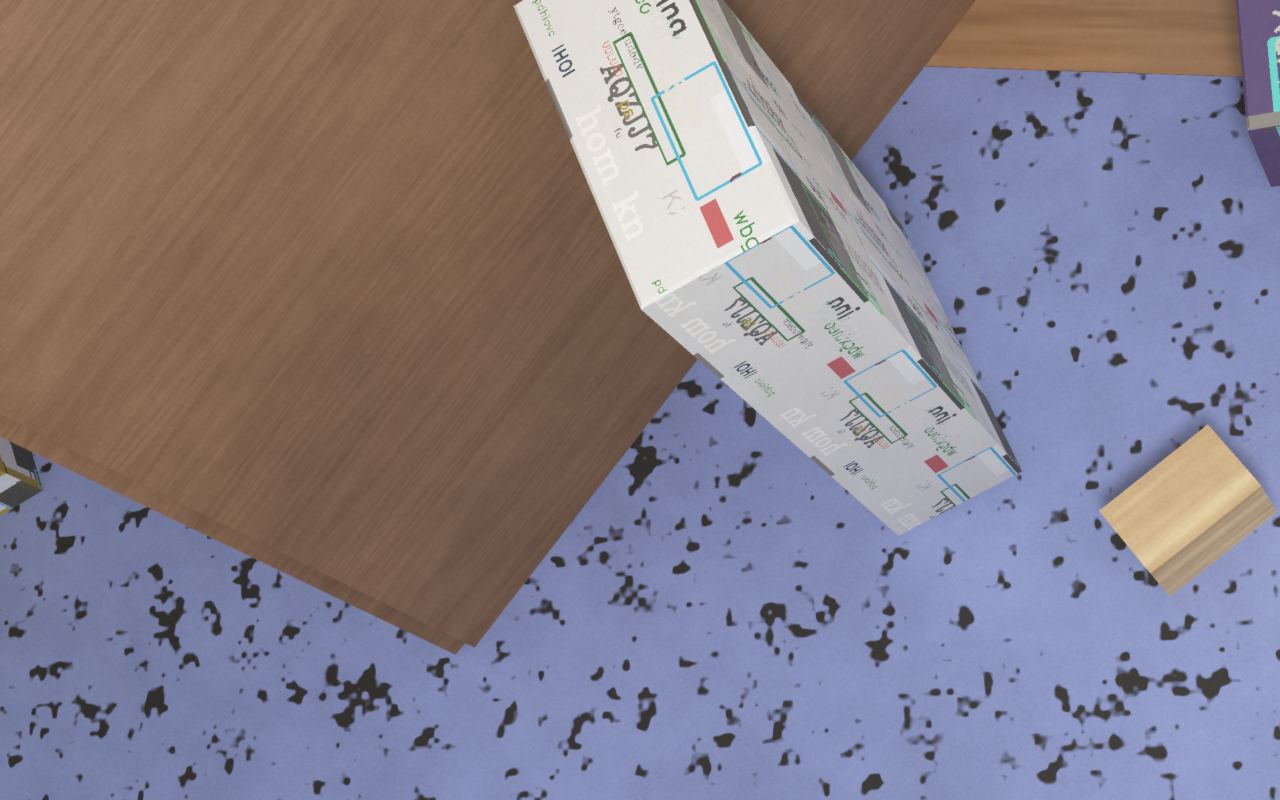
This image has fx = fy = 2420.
1. Measure the block at pixel [1189, 510] to the box at pixel [768, 249], straight line.
6.6 inches
2. Looking at this photo, is the block at pixel [1189, 510] farther from the camera than the box at pixel [768, 249]? (yes/no)
yes
3. Which sits closer to the camera, point [1245, 353] or point [750, 320], in this frame?
point [750, 320]
4. Work out how far point [890, 638] is from the camera's viewpoint.
26.3 inches
5. How much distance separates the camera from point [824, 175]?
23.2 inches
6. Estimate the real-world distance between point [824, 175] and point [968, 742].
6.5 inches
7. Report the depth value at point [404, 461].
25.1 inches
